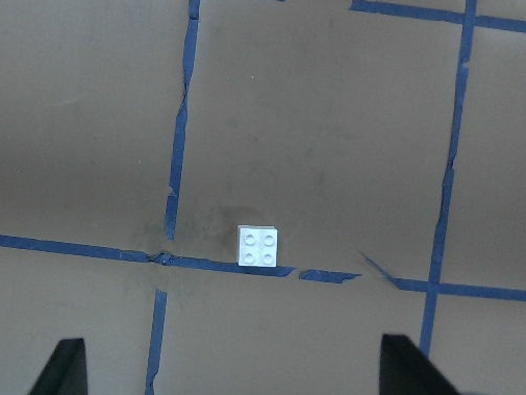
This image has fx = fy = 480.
How far would my fingertips travel in a straight line to get to the block (millimeters)? 250 mm.
